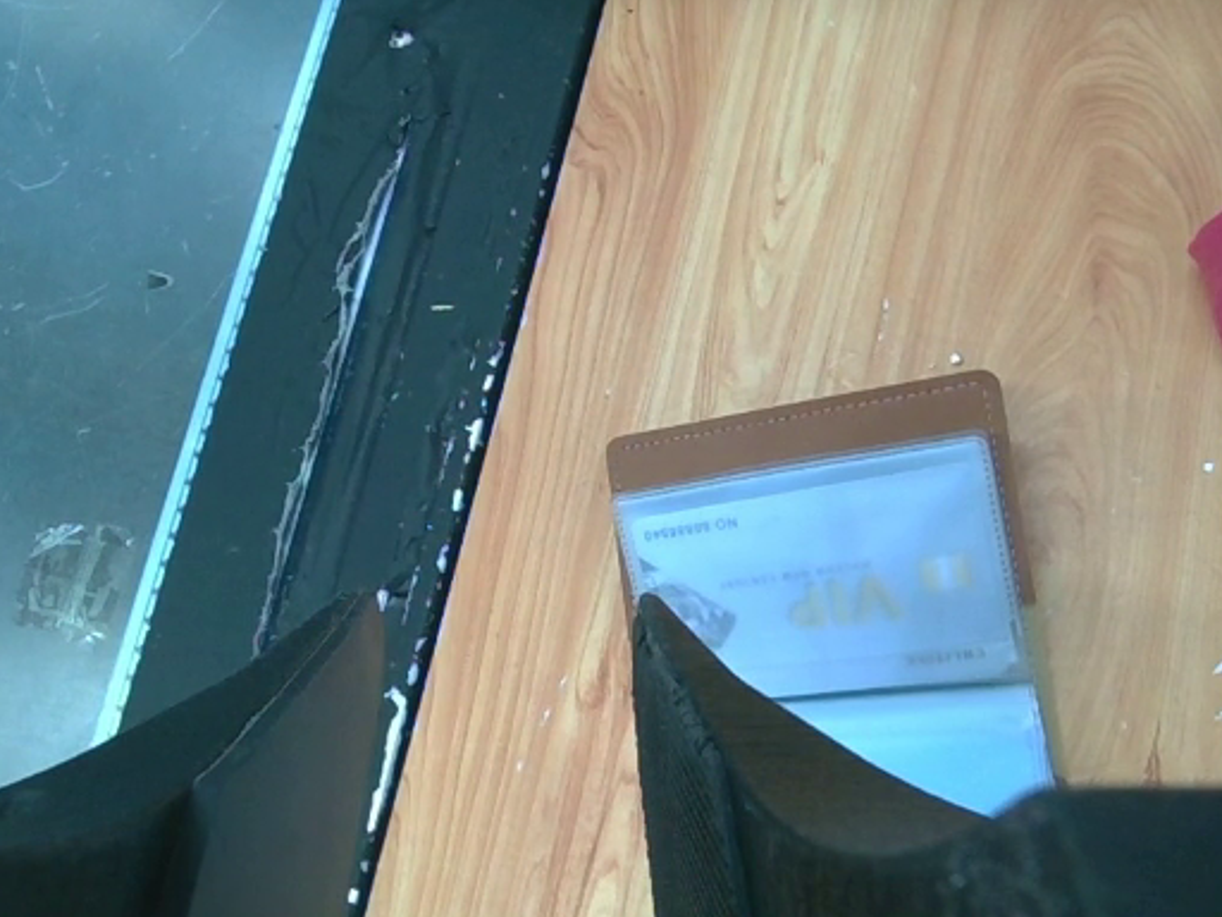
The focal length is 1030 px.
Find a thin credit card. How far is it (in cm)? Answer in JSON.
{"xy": [824, 562], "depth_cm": 25.7}
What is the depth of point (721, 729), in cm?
9.3
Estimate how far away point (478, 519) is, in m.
0.34
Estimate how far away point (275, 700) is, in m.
0.10
